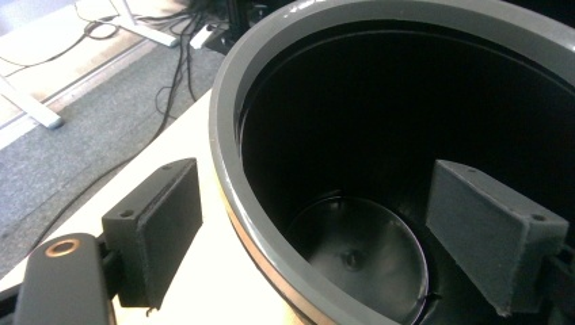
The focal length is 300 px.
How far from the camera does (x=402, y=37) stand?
238 mm

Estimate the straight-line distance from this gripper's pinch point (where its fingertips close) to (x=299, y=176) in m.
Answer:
0.231

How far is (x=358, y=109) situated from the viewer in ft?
0.962

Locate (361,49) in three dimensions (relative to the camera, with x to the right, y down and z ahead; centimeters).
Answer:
(6.1, -9.4, 24.4)

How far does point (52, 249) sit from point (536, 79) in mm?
281

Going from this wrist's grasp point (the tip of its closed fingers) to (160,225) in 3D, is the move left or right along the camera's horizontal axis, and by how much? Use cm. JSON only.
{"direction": "left", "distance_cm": 4.1}

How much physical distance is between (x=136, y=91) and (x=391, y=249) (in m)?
1.478

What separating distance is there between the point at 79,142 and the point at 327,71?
1.398m

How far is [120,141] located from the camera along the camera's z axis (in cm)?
127.9

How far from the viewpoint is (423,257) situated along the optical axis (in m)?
0.365

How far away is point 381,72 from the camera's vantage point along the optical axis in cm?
26.0

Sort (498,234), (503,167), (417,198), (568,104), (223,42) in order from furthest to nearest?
(223,42) > (417,198) > (503,167) > (568,104) > (498,234)

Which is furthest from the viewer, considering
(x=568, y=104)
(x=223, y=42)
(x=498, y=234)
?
(x=223, y=42)

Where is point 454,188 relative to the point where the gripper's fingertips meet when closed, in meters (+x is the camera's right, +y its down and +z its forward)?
(0.040, 0.000, -0.027)

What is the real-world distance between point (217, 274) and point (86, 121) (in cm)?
133.0

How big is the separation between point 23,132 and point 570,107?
5.812ft

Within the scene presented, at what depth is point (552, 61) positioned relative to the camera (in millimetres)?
196

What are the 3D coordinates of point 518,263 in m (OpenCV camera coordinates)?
(0.052, 0.023, 0.066)

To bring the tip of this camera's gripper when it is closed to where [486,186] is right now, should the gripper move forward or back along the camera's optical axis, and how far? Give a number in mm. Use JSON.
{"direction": "back", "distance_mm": 35}

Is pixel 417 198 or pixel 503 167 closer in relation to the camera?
pixel 503 167

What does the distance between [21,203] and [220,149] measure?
4.591ft

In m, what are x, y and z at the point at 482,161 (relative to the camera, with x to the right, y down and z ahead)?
(0.179, -0.001, 0.269)

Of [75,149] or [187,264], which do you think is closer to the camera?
[187,264]

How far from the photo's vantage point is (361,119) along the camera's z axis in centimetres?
30.5

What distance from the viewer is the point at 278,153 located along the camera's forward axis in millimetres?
273

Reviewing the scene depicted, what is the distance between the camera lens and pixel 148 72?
153.9 centimetres

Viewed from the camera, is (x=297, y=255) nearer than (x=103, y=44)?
Yes
